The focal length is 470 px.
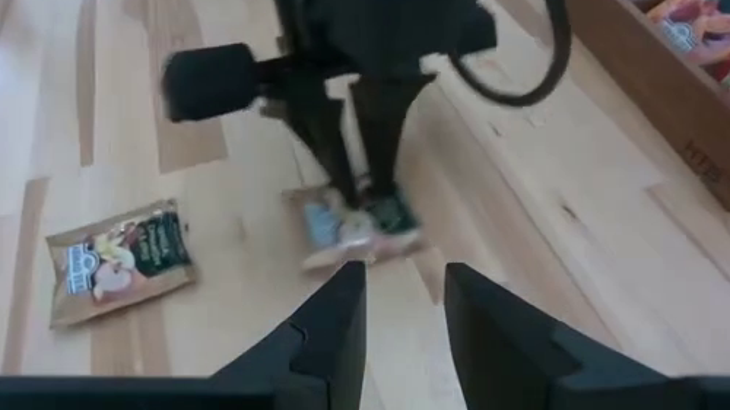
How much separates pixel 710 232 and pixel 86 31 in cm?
50.5

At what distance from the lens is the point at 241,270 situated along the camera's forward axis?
0.883 feet

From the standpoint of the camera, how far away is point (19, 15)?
1.435 ft

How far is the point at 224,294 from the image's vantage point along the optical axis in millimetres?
261

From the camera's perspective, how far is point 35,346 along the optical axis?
244mm

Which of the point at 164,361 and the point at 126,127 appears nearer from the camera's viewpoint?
the point at 164,361

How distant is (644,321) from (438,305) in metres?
0.11

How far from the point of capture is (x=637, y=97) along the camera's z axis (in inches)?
13.47

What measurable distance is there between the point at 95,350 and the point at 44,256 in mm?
76

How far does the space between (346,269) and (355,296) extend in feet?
0.06

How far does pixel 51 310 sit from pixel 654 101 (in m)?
0.40

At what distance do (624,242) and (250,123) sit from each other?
0.26 m

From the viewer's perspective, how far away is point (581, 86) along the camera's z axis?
1.175 ft

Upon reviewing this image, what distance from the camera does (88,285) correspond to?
10.11 inches

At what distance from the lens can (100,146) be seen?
1.085 feet

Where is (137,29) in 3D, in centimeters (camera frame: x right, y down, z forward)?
(-20.3, -15.6, 41.6)

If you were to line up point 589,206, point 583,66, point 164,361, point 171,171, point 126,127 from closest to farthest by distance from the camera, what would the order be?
1. point 164,361
2. point 589,206
3. point 171,171
4. point 126,127
5. point 583,66

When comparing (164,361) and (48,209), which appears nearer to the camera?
(164,361)

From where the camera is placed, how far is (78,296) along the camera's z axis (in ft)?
0.83

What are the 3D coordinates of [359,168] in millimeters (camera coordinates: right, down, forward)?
(-3, -24, 311)

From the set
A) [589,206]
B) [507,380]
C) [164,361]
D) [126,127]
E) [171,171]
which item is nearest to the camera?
[507,380]

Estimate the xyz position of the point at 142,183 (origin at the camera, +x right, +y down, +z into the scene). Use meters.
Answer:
(-0.147, -0.014, 0.310)

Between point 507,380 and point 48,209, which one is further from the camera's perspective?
point 48,209
